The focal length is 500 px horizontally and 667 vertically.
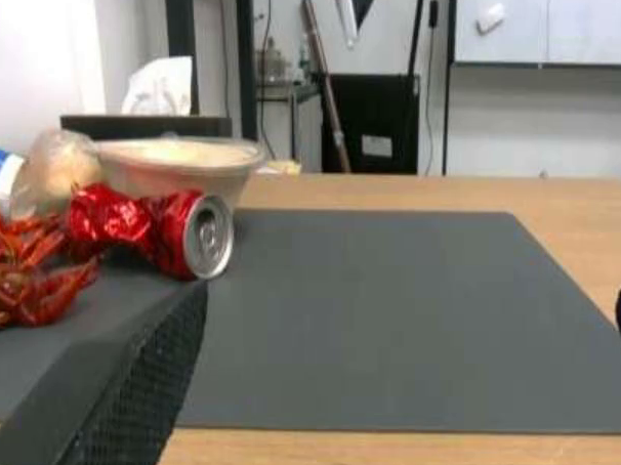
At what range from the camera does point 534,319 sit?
1.117ft

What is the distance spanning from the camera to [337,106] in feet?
9.46

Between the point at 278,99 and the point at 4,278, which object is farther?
the point at 278,99

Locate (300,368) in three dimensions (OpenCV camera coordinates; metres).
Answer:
(-0.005, 0.061, 0.292)

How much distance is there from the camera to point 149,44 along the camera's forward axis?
102.2cm

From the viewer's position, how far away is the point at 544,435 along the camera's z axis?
0.23 m

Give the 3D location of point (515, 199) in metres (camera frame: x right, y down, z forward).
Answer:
(0.291, -0.035, 0.681)

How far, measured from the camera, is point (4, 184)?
57.3 centimetres

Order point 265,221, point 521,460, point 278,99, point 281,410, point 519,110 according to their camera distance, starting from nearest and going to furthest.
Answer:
point 521,460
point 281,410
point 265,221
point 278,99
point 519,110

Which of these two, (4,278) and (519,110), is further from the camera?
(519,110)

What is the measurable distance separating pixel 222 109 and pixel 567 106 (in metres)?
2.26

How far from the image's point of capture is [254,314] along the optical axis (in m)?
0.36

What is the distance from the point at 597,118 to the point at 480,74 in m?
0.73

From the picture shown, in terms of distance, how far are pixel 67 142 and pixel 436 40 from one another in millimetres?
2463

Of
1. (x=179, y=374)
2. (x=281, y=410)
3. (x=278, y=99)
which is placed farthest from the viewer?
(x=278, y=99)

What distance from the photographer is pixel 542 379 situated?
27.0 cm

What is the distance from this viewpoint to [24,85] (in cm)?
86.6

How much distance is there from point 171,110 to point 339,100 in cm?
214.3

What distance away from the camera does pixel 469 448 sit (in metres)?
0.22

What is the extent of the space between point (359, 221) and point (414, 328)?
0.24 meters

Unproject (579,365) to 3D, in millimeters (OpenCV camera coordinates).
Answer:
(163, 60, 282)

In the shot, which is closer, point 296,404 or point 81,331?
point 296,404

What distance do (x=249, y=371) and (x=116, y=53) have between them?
2.434 ft
